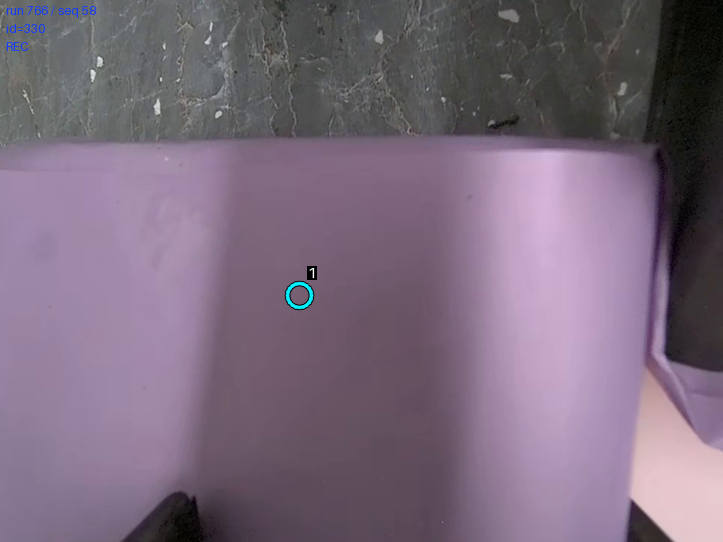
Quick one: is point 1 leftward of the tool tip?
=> yes
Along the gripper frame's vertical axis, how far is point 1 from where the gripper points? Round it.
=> up: 4 cm
